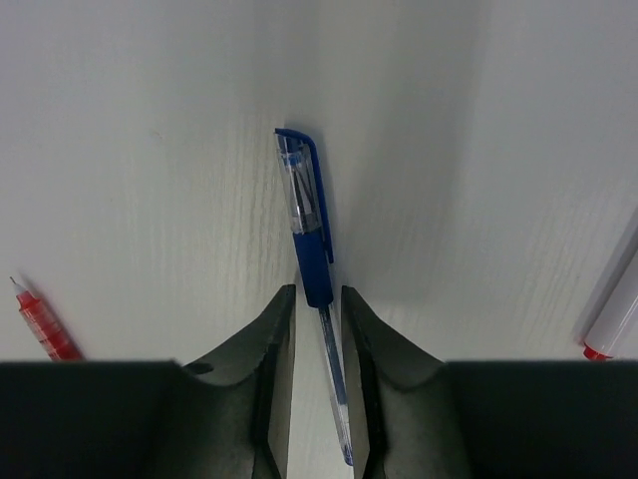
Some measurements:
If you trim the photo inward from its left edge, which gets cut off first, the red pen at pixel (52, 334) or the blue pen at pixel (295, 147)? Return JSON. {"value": "the red pen"}
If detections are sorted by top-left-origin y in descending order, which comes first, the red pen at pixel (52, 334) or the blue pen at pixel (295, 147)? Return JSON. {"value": "the red pen"}
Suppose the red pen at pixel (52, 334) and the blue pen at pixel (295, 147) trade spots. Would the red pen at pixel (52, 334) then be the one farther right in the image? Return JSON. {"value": "yes"}
